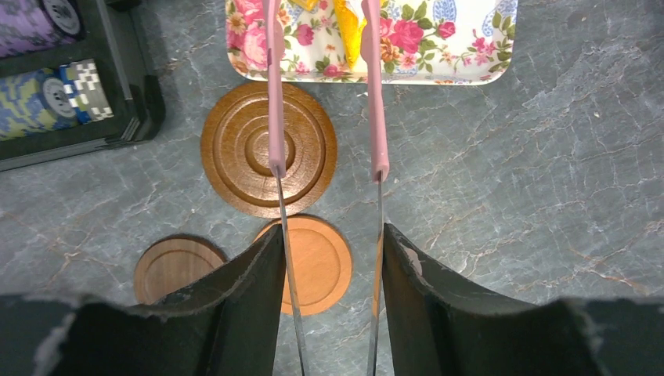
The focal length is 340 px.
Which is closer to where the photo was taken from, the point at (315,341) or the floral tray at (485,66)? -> the floral tray at (485,66)
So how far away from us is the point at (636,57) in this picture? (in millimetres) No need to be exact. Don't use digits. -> two hundred sixty-two millimetres
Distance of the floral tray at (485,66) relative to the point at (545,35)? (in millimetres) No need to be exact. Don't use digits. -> fifty-three millimetres
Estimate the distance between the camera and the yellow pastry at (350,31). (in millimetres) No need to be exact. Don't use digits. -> two hundred fifty-four millimetres
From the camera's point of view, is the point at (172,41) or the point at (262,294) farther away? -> the point at (172,41)
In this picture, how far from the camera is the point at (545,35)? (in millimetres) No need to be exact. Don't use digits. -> two hundred sixty-one millimetres
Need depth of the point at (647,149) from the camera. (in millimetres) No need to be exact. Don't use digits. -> two hundred seventy-three millimetres
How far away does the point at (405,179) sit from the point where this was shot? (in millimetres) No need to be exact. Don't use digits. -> two hundred eighty-one millimetres
